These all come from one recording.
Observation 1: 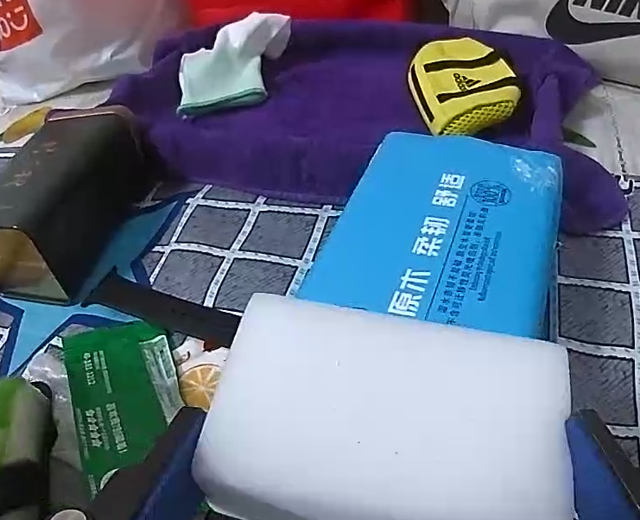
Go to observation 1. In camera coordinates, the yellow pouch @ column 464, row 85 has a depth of 35.0 centimetres.
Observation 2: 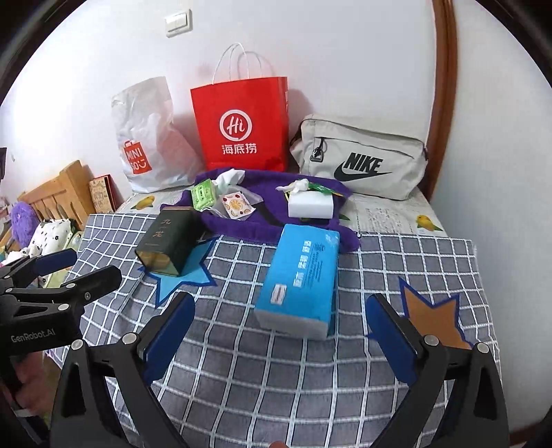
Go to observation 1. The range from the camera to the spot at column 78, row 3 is 44.0 centimetres.
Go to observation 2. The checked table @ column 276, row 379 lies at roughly 21.2 centimetres from the camera.
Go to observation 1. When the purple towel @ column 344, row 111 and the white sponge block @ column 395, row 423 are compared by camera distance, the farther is the purple towel.
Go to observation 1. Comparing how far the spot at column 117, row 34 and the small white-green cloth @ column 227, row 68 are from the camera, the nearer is the small white-green cloth @ column 227, row 68.
